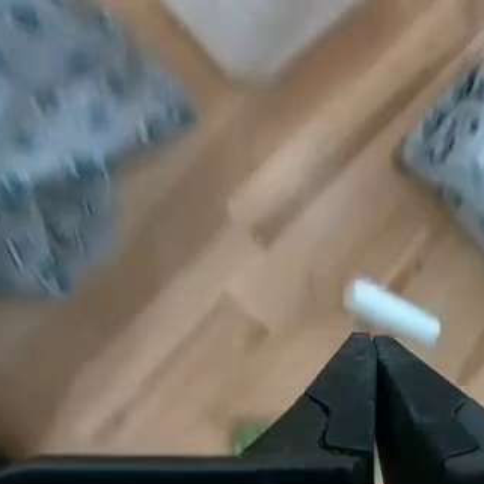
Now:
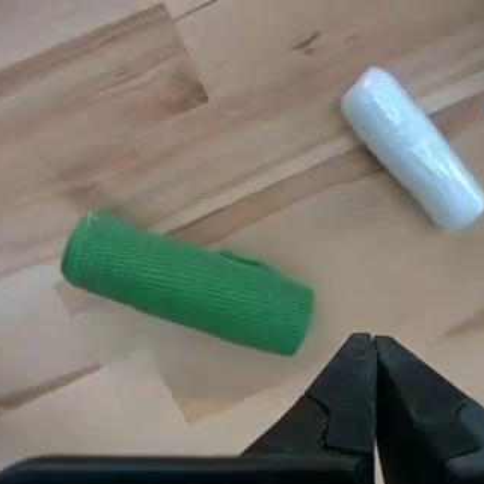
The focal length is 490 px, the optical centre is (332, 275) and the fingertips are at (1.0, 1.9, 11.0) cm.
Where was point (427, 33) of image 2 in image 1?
[369, 241]
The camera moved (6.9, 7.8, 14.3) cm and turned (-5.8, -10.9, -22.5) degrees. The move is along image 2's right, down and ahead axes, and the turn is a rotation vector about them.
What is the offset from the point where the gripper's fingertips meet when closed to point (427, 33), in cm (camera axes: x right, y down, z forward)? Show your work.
Match in image 1: (369, 241)
Lens distortion: small
Corrected for the turn = (369, 241) rotated by (5.8, 10.9, 22.5) degrees = (485, 226)
Disparity in y = 226 - 33 = 193 px
Pixels from centre = 226 - 275 = -49 px
Depth = (focal length * move down - pixels from centre * move ahead) / disparity = (490 * 7.8 - (-49) * 14.3) / 193 = (3822 - (-700.7)) / 193 = 4522.7 / 193 = 23.4 cm
Right of the camera = (x - centre x) * depth / focal length = (427 - 332) * 23.4 / 490 = 4.5 cm
Down from the camera = (y - centre y) * depth / focal length = (33 - 275) * 23.4 / 490 = -11.6 cm
Offset = (right, down, depth) - fingertips = (4.5, -11.6, 23.4) - (1.0, 1.9, 11.0) = (3.5, -13.5, 12.4) cm
Between the fingers? no
